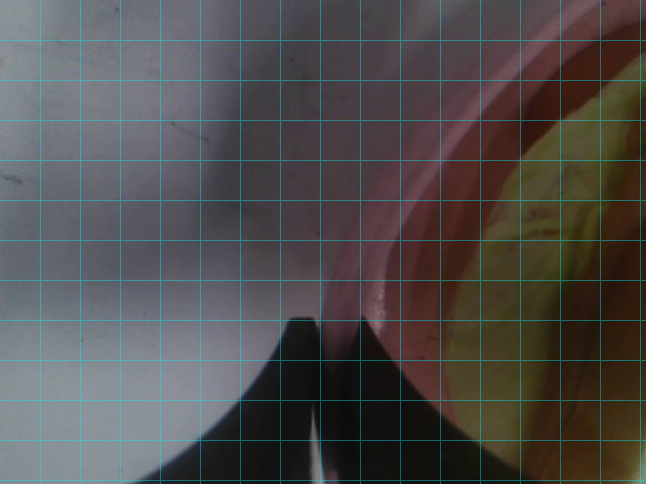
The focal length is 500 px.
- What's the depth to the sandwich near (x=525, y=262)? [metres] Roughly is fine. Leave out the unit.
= 0.12
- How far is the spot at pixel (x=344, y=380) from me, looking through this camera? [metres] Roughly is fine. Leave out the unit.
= 0.09
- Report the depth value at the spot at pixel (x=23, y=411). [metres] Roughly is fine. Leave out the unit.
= 0.14
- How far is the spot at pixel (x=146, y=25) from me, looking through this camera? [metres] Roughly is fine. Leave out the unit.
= 0.12
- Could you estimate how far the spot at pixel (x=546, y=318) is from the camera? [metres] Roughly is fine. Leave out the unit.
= 0.12
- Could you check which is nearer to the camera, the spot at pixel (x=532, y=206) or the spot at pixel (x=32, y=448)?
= spot at pixel (x=532, y=206)
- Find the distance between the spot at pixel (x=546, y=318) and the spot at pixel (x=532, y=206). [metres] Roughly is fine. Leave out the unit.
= 0.03
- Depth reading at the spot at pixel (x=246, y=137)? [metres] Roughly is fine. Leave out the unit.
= 0.13
